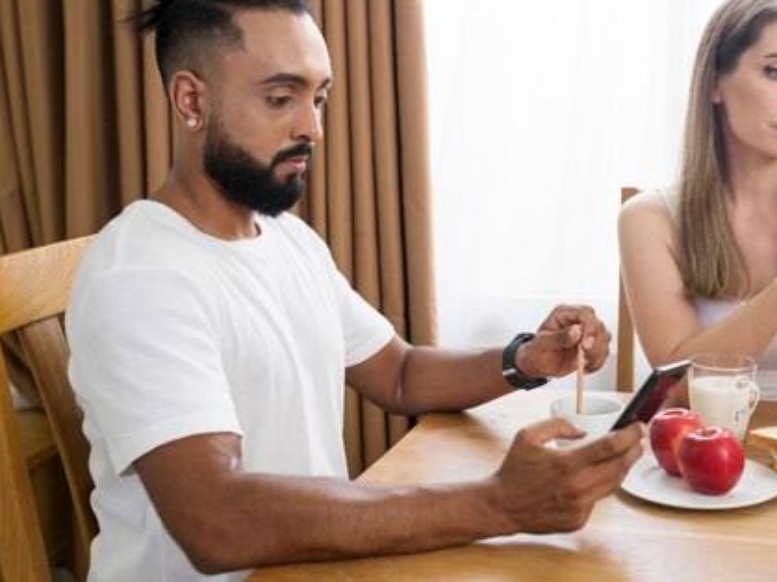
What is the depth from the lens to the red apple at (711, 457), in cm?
117.6
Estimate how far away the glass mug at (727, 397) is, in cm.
136.7
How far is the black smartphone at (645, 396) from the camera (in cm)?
115.5
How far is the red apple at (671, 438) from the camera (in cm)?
125.3
